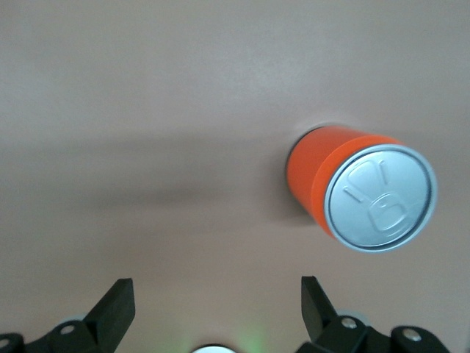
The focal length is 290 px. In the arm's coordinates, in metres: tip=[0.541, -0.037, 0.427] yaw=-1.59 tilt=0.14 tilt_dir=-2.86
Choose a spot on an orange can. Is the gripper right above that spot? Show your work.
Orange can: pixel (366, 187)
Spot straight below the gripper: (220, 154)
Offset right in the image ≈ 0.206 m
Offset up in the image ≈ -0.016 m
Image right, in the arm's axes = (cos(yaw), sin(yaw)) = (cos(-1.59), sin(-1.59)) = (-0.019, -1.000)
Image up, in the arm's axes = (-sin(yaw), cos(yaw)) = (1.000, -0.019)
Move = offset right · image right + offset up · image up = 0.206 · (-0.019, -1.000) + (-0.016) · (1.000, -0.019) = (-0.020, -0.206) m
Goal = tip + move = (0.541, -0.037) + (-0.020, -0.206) = (0.521, -0.243) m
Distance to move = √((-0.020)² + (-0.206)²) = 0.207 m
Lined up (within 0.02 m)? 0.207 ≥ 0.02, so no
